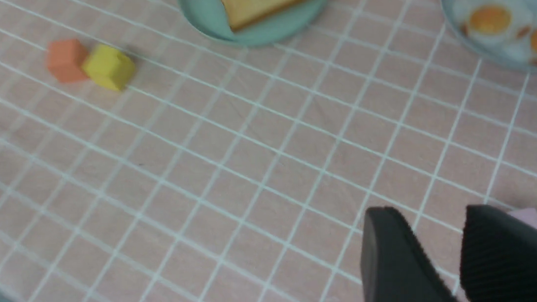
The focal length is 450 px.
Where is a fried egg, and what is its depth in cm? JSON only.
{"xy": [492, 16], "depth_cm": 48.2}
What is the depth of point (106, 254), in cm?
43.5
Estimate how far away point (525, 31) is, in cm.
47.5
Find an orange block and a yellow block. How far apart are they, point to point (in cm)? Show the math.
Orange block: pixel (66, 50), depth ≈ 51.0 cm
Yellow block: pixel (107, 67), depth ≈ 49.2 cm
Difference across the image ≈ 5.7 cm
Depth difference = 51.0 - 49.2 = 1.8 cm
Total distance = √(difference across the image² + depth difference²) = √(5.7² + 1.8²) = 6.0 cm
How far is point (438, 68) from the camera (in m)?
0.48
